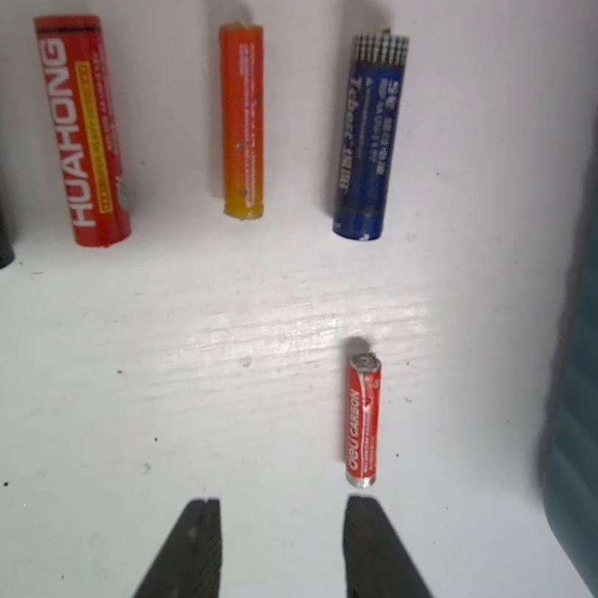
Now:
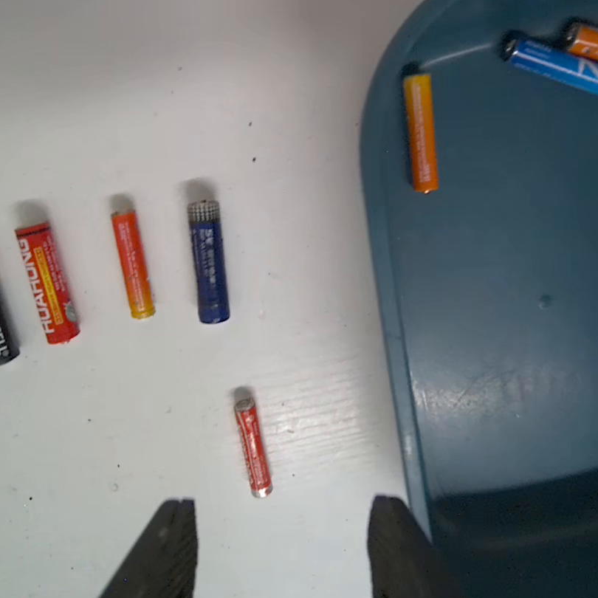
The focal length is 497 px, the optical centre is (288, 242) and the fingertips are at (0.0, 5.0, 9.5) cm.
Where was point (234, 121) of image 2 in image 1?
out of view
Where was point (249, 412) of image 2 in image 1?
[375, 373]
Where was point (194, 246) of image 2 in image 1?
[359, 107]
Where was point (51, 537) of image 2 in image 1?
[34, 537]
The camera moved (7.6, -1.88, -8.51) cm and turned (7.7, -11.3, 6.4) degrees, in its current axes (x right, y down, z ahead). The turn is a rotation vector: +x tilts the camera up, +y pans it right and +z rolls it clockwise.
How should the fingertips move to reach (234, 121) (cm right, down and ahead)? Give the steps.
Same point in image 1: out of view, so can't triangulate
Estimated depth ≈ 20.3 cm
Right of the camera ≈ -2.2 cm
Down from the camera ≈ -4.6 cm
Offset = (right, down, depth) − fingertips = (-2.2, -4.6, 20.3) − (0.0, 5.0, 9.5) = (-2.2, -9.6, 10.8) cm
Would the fingertips close on that exact spot? no
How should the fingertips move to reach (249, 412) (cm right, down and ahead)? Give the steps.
Same point in image 1: (375, 373)
Lens distortion: small
Corrected for the turn = (375, 373) rotated by (-7.7, 11.3, -6.4) degrees = (508, 440)
Parallax in x = 508 − 249 = 259 px
Pixels from centre = 508 − 288 = 220 px
Depth = (focal length × move right − pixels from centre × move ahead) ÷ parallax = (497 × 7.6 − 220 × (-8.51)) ÷ 259 = (3777.2 − (-1872.2)) ÷ 259 = 5649.4 ÷ 259 = 21.8 cm
Right of the camera ≈ -1.7 cm
Down from the camera ≈ 7.0 cm
Offset = (right, down, depth) − fingertips = (-1.7, 7.0, 21.8) − (0.0, 5.0, 9.5) = (-1.7, 2.0, 12.3) cm
Would the fingertips close on that exact spot? no
